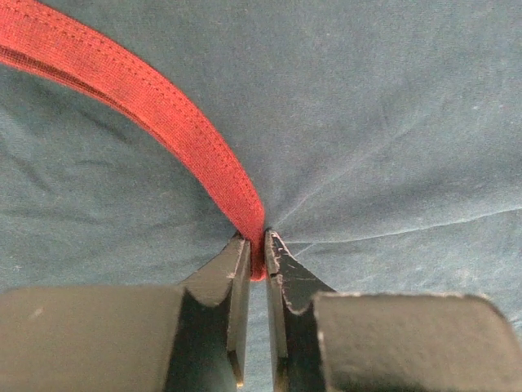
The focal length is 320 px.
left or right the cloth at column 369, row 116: right
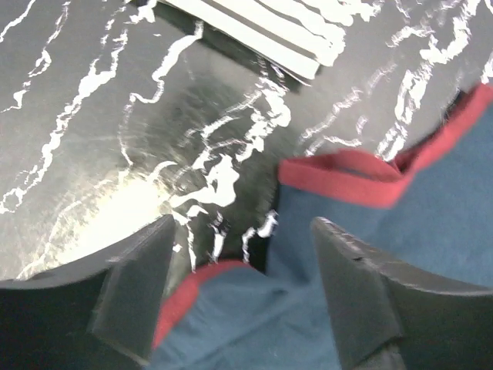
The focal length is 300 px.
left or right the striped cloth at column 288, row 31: right
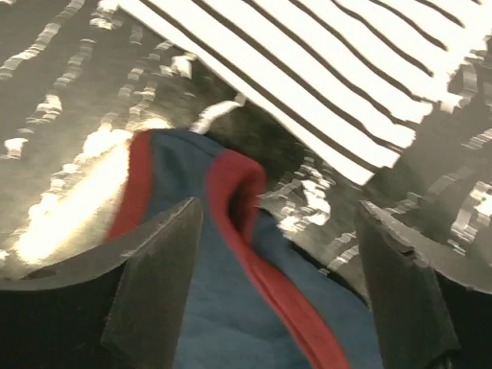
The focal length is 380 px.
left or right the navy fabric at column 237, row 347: left
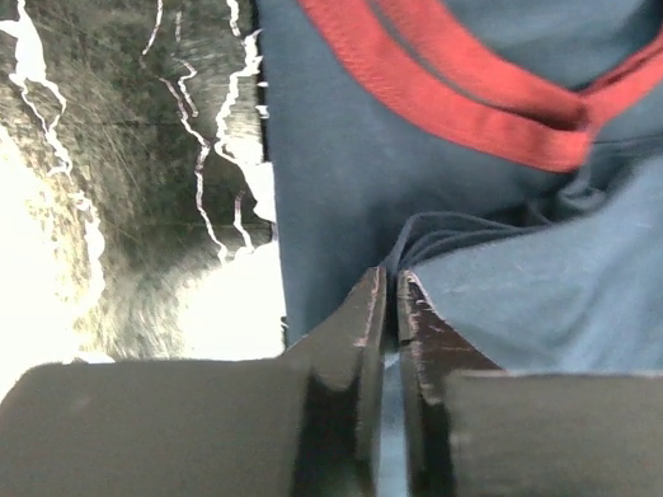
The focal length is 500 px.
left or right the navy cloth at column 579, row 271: right
